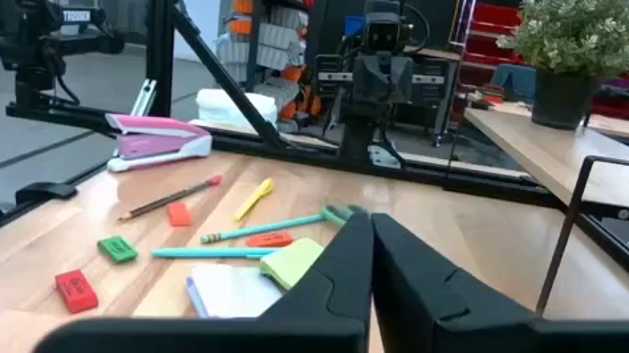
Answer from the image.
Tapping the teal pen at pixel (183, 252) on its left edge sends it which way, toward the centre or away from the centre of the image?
toward the centre
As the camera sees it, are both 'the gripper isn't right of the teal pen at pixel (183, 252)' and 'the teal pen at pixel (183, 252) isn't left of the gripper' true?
no
